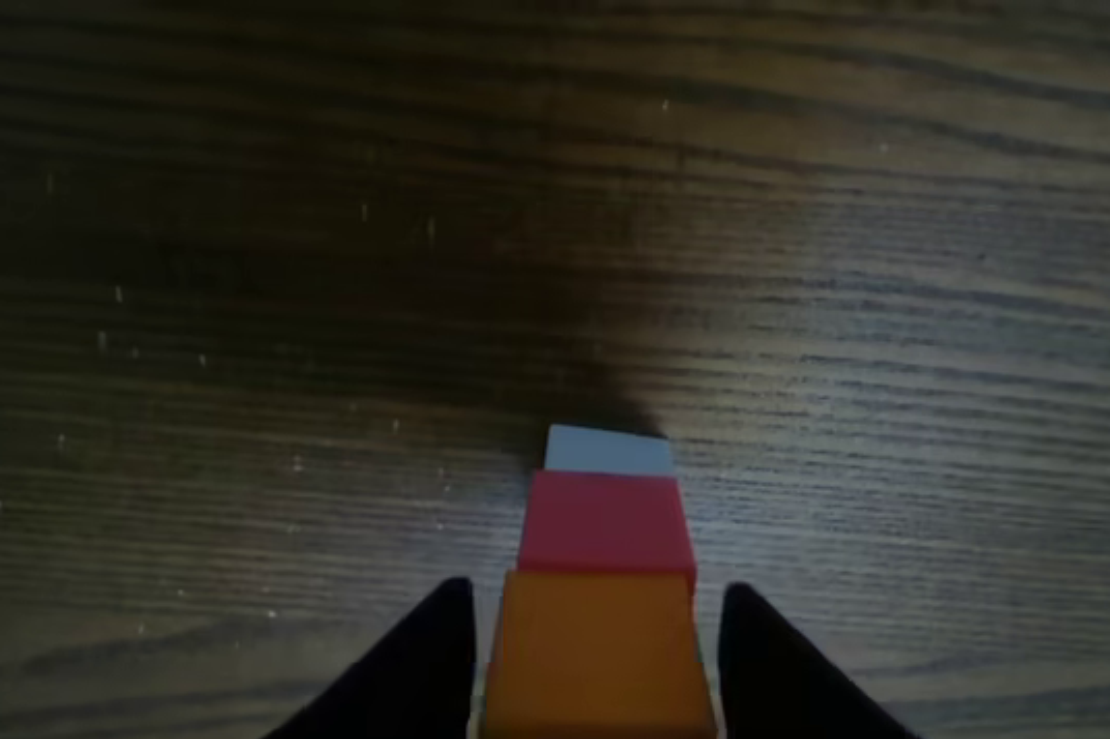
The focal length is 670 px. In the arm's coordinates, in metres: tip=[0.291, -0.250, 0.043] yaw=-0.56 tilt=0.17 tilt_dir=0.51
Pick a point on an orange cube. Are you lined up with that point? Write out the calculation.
Orange cube: at (595, 671)
Spot straight below the gripper: (586, 488)
Error right in the image ≈ 0.000 m
Error up in the image ≈ 0.008 m, ignoring height (the point only appears below the landing spot because of the viewpoint)
Image right, in the arm's axes = (cos(yaw), sin(yaw)) = (cos(-0.56), sin(-0.56)) = (0.847, -0.531)
Image up, in the arm's axes = (-sin(yaw), cos(yaw)) = (0.531, 0.847)
Move = error right * image right + error up * image up = 0.000 * (0.847, -0.531) + 0.008 * (0.531, 0.847) = (0.004, 0.007) m
New position = tip + move = (0.291, -0.250) + (0.004, 0.007) = (0.295, -0.243) m
Length of the move = sqrt(0.004^2 + 0.007^2) = 0.008 m
Lined up (within 0.02 m)? 0.008 < 0.02, so yes
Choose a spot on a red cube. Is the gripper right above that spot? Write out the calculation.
Red cube: at (605, 520)
Spot straight below the gripper: (586, 488)
Error right in the image ≈ 0.002 m
Error up in the image ≈ 0.010 m, ignoring height (the point only appears below the landing spot because of the viewpoint)
Image right, in the arm's axes = (cos(yaw), sin(yaw)) = (cos(-0.56), sin(-0.56)) = (0.847, -0.531)
Image up, in the arm's axes = (-sin(yaw), cos(yaw)) = (0.531, 0.847)
Move = error right * image right + error up * image up = 0.002 * (0.847, -0.531) + 0.010 * (0.531, 0.847) = (0.007, 0.007) m
New position = tip + move = (0.291, -0.250) + (0.007, 0.007) = (0.298, -0.243) m
Length of the move = sqrt(0.007^2 + 0.007^2) = 0.010 m
Lined up (within 0.02 m)? 0.010 < 0.02, so yes
